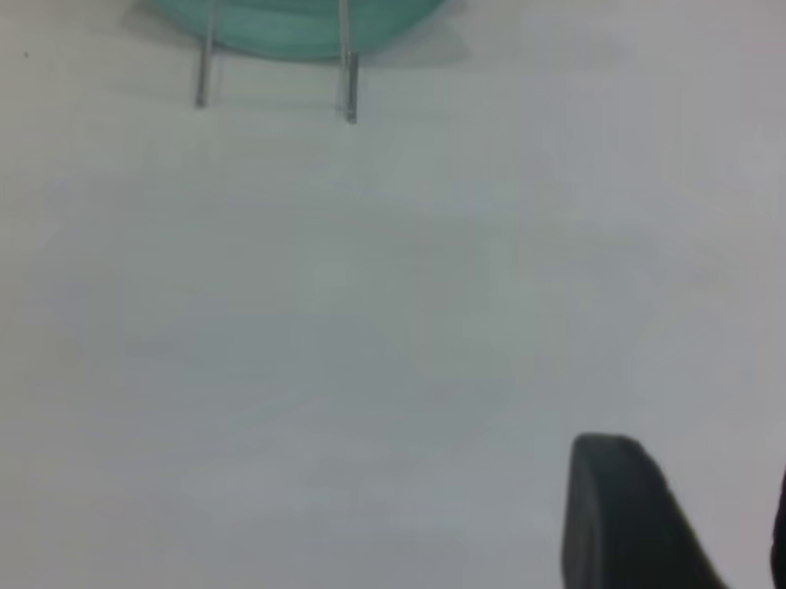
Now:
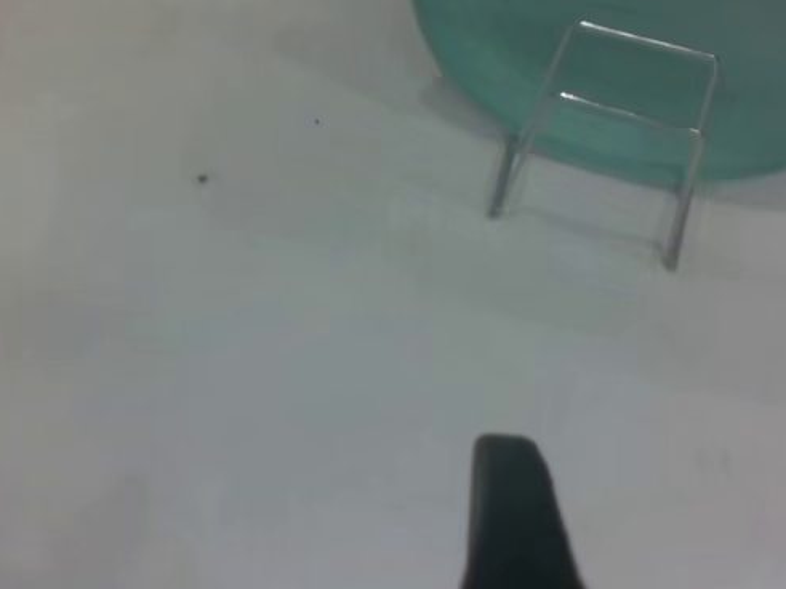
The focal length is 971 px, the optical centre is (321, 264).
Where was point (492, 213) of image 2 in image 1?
[197, 103]
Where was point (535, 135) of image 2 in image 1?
[222, 34]
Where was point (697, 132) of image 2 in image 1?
[349, 7]
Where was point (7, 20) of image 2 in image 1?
out of view
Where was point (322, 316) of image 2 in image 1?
[61, 209]
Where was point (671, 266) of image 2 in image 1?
[352, 119]
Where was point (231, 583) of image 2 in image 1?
[13, 444]
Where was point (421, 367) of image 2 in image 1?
[159, 233]
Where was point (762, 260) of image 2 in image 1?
[421, 104]
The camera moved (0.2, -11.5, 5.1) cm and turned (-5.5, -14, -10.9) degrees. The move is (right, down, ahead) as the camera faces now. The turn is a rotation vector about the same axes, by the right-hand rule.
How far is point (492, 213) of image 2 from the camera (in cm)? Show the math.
In image 1: (197, 103)
Lens distortion: small
With the camera's turn undone = (197, 103) rotated by (5.5, 14, 10.9) degrees = (477, 7)
Parallax in y = 7 - 213 = -206 px
Pixels from centre = 7 - 264 = -257 px
Depth = (focal length * move down - pixels from centre * move ahead) / parallax = (971 * (-11.5) - (-257) * 5.1) / (-206) = (-11166.5 - (-1310.7)) / (-206) = -9855.8 / (-206) = 47.8 cm
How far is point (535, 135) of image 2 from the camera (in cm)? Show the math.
In image 1: (222, 34)
Lens distortion: small
With the camera's turn undone = (222, 34) rotated by (5.5, 14, 10.9) degrees = (516, -62)
Parallax in y = -62 - 135 = -197 px
Pixels from centre = -62 - 264 = -326 px
Depth = (focal length * move down - pixels from centre * move ahead) / parallax = (971 * (-11.5) - (-326) * 5.1) / (-197) = (-11166.5 - (-1662.6)) / (-197) = -9503.9 / (-197) = 48.2 cm
